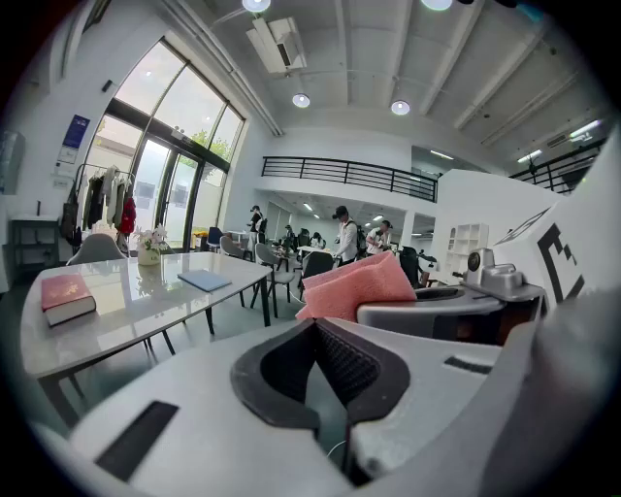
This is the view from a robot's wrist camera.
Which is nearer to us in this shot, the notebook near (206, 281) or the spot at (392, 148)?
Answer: I'd say the notebook near (206, 281).
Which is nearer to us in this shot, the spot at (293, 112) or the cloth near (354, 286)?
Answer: I'd say the cloth near (354, 286).
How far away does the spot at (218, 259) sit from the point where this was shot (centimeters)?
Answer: 93.8 centimeters or so.
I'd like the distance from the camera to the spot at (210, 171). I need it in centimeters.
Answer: Its depth is about 327.8 centimeters.
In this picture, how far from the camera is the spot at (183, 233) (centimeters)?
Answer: The spot at (183, 233) sits about 296.8 centimeters away.
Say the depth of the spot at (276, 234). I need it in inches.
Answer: 242.5 inches or so.
